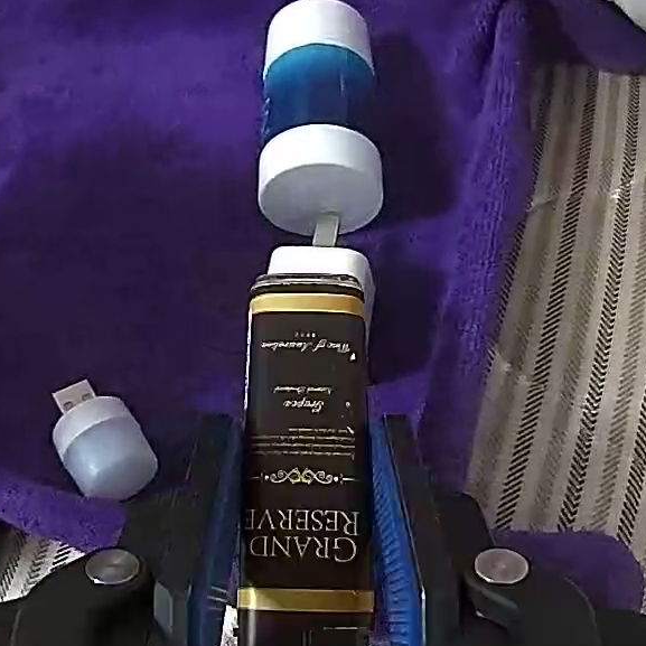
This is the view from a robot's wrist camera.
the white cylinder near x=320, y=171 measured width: 3.4 cm
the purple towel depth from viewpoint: 24.5 cm
